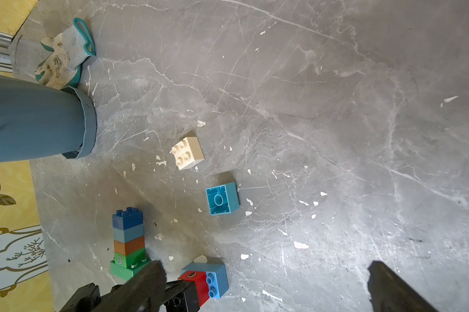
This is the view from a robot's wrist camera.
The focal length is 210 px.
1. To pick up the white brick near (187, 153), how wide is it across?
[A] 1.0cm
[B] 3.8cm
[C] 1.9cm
B
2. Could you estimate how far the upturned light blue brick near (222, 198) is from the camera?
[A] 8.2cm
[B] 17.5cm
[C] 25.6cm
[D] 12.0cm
C
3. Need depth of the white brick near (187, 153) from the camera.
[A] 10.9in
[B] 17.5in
A
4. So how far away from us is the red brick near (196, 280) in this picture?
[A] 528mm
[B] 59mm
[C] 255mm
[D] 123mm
C
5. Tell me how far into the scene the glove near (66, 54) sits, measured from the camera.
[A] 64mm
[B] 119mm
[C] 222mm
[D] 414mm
D
